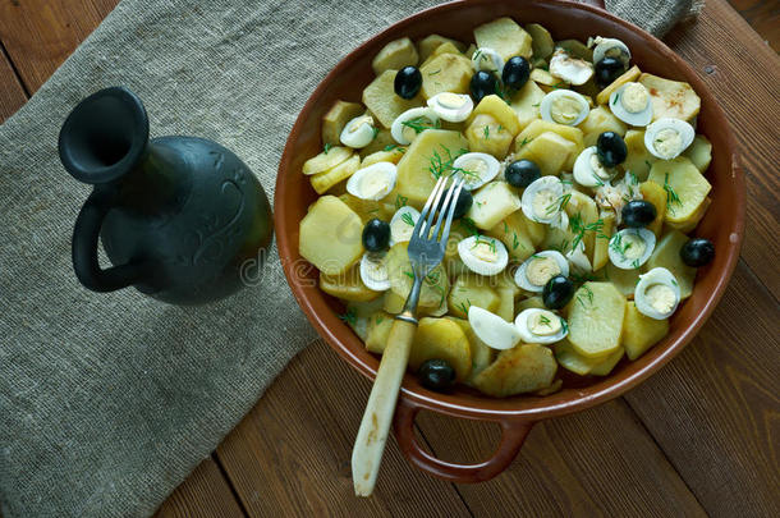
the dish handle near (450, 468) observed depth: 59 centimetres
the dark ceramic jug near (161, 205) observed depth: 58 centimetres
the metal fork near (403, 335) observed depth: 57 centimetres
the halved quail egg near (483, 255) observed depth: 60 centimetres
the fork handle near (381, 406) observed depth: 57 centimetres
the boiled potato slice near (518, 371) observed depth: 59 centimetres
